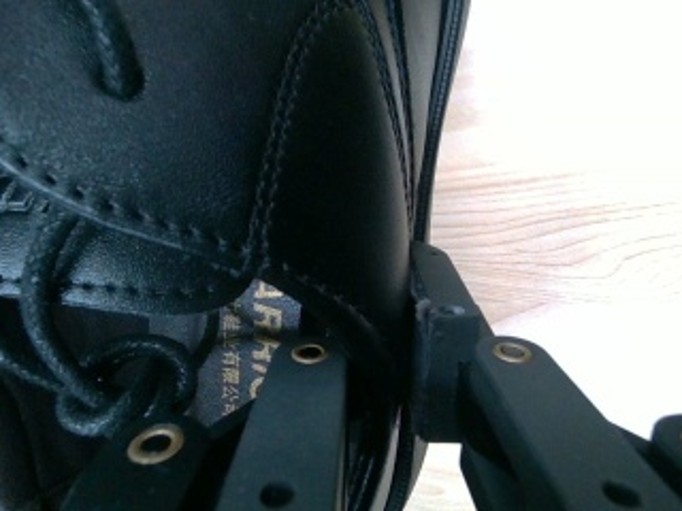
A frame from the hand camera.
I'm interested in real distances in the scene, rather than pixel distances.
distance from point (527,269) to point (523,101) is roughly 87 mm
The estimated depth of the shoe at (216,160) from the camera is 63 mm.
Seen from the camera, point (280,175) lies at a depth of 67 mm.
